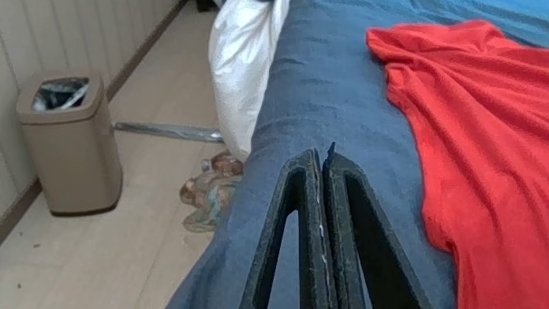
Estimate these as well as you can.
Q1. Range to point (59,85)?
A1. 1110 millimetres

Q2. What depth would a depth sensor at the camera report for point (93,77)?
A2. 1114 millimetres

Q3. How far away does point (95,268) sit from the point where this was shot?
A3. 991 millimetres

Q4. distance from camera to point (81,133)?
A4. 1022 millimetres

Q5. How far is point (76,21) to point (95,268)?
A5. 675 millimetres

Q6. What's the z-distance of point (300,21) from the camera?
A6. 718 millimetres

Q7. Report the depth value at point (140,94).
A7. 1543 millimetres

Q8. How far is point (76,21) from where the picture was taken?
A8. 1331 millimetres

